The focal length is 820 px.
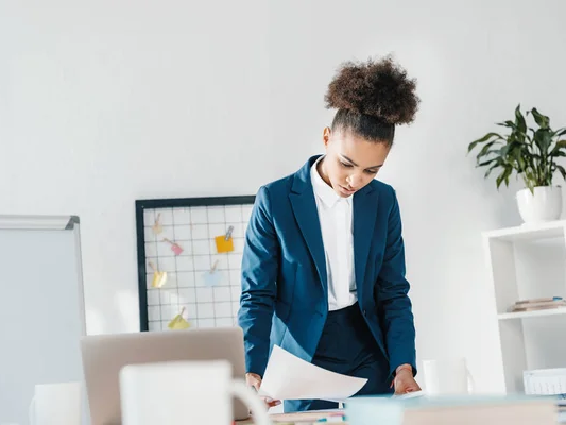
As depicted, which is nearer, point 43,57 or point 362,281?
point 362,281

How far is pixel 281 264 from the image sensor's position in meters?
2.11

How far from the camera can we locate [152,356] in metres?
1.41

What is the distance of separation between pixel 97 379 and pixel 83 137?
2196 mm

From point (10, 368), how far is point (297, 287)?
0.87 m

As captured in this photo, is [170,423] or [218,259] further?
[218,259]

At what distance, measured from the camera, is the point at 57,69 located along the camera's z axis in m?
3.46

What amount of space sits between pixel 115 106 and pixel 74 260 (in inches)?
44.6

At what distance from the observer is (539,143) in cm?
342

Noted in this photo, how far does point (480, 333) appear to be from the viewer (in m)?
3.61

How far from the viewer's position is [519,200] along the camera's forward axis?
344cm

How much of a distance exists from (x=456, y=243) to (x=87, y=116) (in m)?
1.69

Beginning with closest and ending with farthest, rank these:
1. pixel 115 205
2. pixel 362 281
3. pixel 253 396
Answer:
1. pixel 253 396
2. pixel 362 281
3. pixel 115 205

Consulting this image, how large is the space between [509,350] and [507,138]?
92 cm

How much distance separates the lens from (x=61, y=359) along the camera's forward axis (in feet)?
7.79

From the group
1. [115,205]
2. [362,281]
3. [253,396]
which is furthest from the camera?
[115,205]

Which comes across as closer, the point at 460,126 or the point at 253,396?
the point at 253,396

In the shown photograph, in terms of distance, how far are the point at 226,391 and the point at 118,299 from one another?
109 inches

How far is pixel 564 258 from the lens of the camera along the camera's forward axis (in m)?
3.63

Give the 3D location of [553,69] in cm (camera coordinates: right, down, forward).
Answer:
(124, -65, 377)

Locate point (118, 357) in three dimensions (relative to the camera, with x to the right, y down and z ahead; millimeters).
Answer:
(-282, 248, 1399)

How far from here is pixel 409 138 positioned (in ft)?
12.1

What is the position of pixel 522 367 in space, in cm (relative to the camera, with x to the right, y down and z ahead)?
(103, 66, 351)
